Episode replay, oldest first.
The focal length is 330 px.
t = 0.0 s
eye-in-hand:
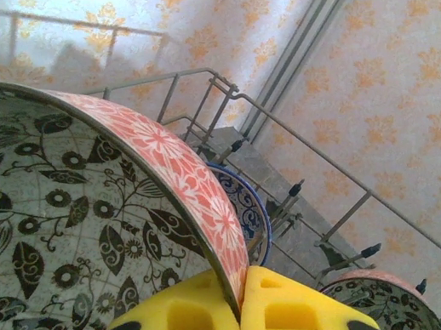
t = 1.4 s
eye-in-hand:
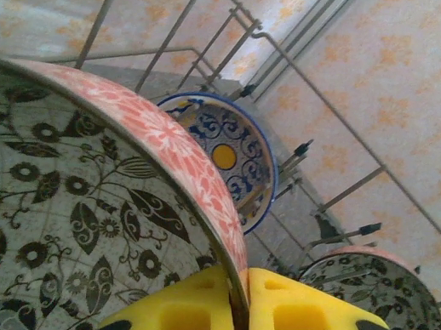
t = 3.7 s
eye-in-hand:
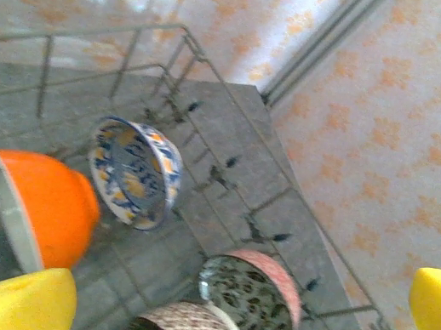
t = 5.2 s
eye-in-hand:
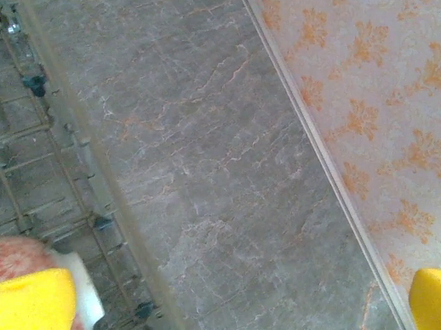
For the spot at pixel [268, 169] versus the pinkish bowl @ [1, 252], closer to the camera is the pinkish bowl @ [1, 252].
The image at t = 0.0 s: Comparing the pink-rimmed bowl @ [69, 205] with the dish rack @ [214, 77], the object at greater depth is the dish rack.
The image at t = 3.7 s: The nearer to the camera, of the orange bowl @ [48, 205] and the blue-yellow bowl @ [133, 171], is the orange bowl.
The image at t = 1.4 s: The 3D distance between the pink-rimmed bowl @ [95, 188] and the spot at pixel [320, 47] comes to 21.3 inches.
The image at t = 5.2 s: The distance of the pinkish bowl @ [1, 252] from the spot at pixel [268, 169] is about 10.8 inches.
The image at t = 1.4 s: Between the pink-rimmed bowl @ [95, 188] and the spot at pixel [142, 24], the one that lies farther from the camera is the spot at pixel [142, 24].
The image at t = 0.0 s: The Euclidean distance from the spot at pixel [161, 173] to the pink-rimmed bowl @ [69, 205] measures 3.2 inches.
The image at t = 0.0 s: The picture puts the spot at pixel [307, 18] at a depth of 21.4 inches.
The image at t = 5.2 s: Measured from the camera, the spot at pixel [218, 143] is 15.2 inches away.
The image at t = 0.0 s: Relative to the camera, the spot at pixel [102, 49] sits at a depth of 14.6 inches.
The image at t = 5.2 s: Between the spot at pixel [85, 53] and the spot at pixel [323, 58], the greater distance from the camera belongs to the spot at pixel [323, 58].
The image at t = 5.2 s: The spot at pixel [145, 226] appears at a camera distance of 13.2 inches.
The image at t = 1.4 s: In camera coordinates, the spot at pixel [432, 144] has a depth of 18.7 inches.
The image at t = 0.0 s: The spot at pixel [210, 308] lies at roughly 2.8 inches from the camera.
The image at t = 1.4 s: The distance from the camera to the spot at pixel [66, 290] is 5.2 inches.
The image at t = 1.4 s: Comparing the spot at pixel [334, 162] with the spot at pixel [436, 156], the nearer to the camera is the spot at pixel [436, 156].
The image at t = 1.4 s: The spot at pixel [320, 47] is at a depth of 22.3 inches.
